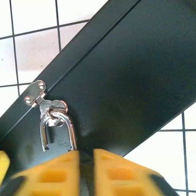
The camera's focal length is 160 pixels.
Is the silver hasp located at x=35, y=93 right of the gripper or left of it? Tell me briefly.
I'd say left.
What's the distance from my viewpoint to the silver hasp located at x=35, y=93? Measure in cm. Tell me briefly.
Around 12.1 cm.
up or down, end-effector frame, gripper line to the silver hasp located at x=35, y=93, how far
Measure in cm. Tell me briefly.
2.2 cm up relative to the gripper axis.
